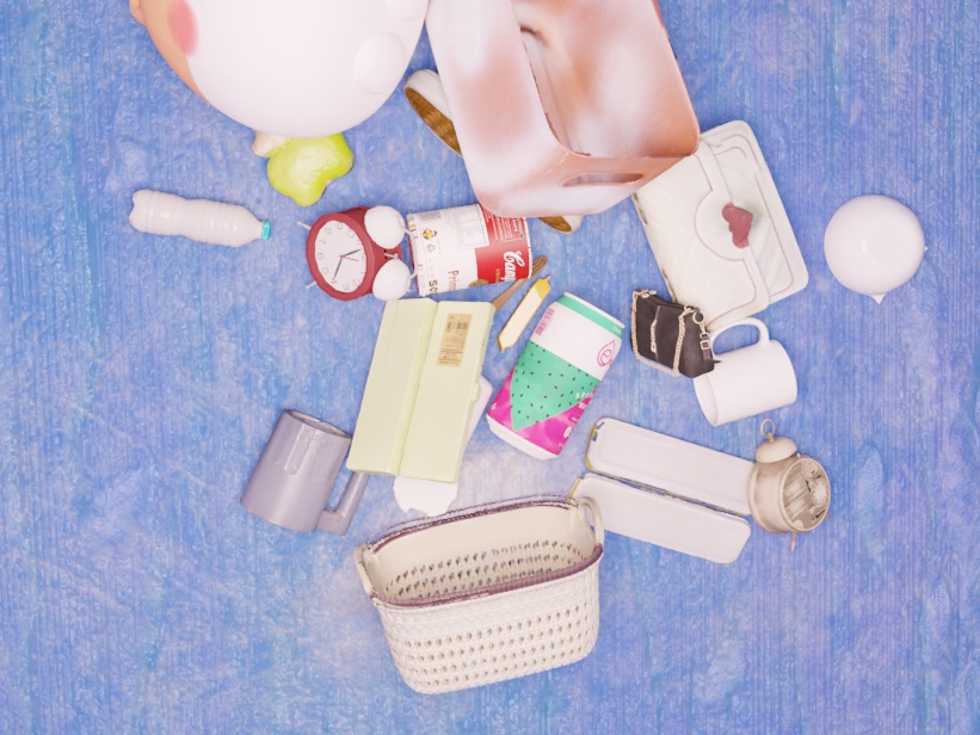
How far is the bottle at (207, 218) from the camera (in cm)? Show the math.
Endpoints: (132, 208), (268, 232)
True size: about 14.2 cm
Apparent size = sqrt((268 - 132)^2 + (232 - 208)^2) = 138 px
Focal length: about 1100 px
Depth = focal length * true size / apparent size = 1100 * 14.2 / 138 = 113.2 cm
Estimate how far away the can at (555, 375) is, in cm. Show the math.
Endpoints: (595, 306), (515, 448)
True size: about 17.3 cm
Apparent size = sqrt((595 - 515)^2 + (448 - 306)^2) = 163 px
Depth = focal length * true size / apparent size = 1100 * 17.3 / 163 = 116.7 cm
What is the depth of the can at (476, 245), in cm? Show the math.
Endpoints: (411, 256), (528, 235)
True size: about 12.3 cm
Apparent size = sqrt((528 - 411)^2 + (256 - 235)^2) = 119 px
Depth = focal length * true size / apparent size = 1100 * 12.3 / 119 = 113.7 cm
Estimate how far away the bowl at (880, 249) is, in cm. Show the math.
Endpoints: (878, 195), (878, 303)
True size: about 12.1 cm
Apparent size = 303 - 195 = 108 px
Depth = focal length * true size / apparent size = 1100 * 12.1 / 108 = 123.2 cm
